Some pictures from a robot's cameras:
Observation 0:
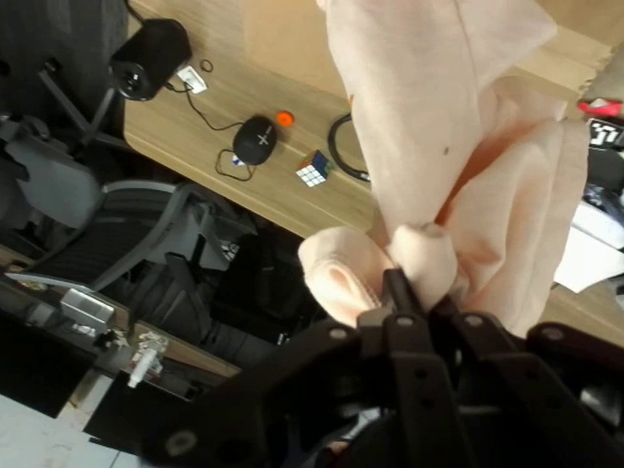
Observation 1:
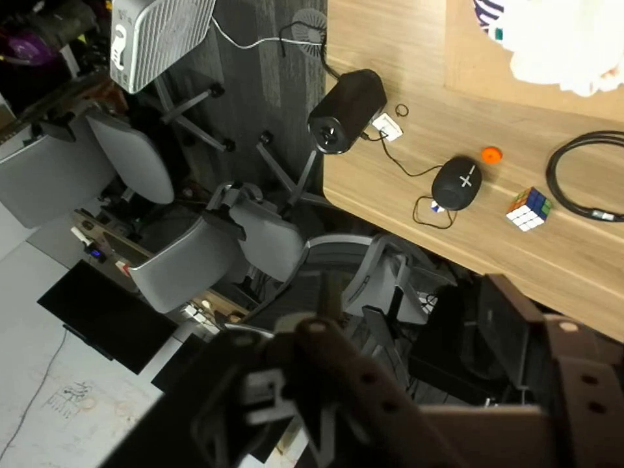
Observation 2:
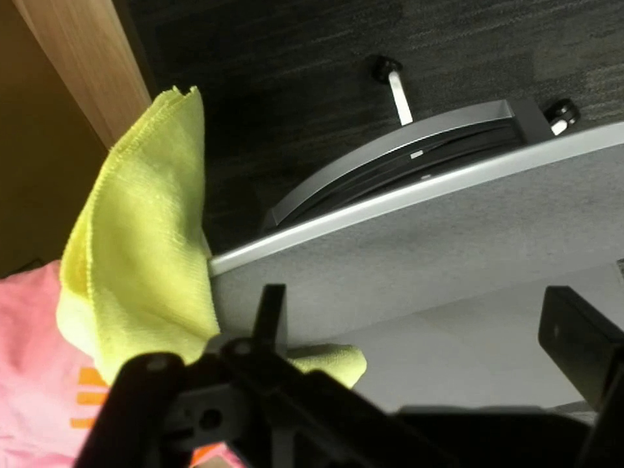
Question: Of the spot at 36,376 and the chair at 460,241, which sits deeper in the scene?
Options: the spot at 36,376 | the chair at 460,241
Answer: the spot at 36,376

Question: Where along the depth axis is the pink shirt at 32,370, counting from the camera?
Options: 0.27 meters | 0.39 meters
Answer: 0.27 meters

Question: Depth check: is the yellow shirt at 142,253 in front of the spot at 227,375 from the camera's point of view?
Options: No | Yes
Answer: No

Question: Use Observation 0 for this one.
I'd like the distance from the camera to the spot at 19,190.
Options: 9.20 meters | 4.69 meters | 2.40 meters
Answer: 2.40 meters

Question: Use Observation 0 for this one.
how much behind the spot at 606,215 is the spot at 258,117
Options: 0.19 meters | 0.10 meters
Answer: 0.19 meters

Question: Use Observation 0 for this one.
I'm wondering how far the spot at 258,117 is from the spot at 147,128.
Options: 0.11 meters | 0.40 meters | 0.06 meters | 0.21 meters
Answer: 0.40 meters

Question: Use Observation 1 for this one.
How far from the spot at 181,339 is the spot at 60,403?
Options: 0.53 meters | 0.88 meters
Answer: 0.88 meters

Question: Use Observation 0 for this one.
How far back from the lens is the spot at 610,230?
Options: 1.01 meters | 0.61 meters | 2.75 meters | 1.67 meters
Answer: 1.01 meters

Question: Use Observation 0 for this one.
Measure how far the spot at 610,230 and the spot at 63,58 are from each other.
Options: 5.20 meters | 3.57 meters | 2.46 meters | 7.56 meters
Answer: 2.46 meters

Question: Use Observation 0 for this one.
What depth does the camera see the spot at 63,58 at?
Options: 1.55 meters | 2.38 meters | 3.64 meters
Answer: 2.38 meters

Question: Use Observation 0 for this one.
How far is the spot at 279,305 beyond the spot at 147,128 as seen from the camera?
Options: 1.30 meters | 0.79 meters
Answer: 1.30 meters

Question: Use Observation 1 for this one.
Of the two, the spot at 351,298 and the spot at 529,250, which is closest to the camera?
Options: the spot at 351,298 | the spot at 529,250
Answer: the spot at 529,250

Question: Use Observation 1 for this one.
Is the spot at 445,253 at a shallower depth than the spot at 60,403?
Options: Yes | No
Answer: Yes

